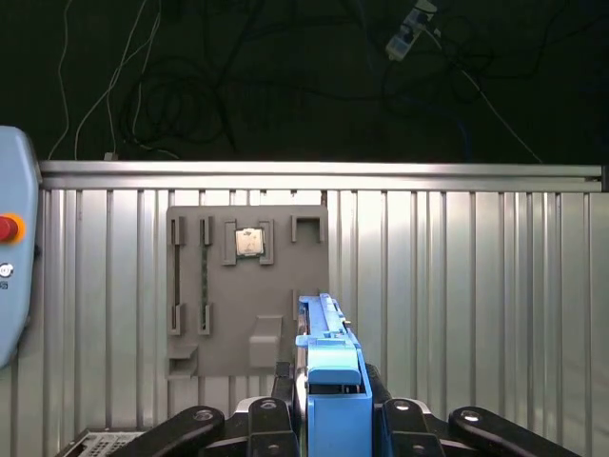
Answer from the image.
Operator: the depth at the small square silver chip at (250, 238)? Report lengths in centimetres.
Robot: 46.9
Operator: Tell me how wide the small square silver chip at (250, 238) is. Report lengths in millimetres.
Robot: 33
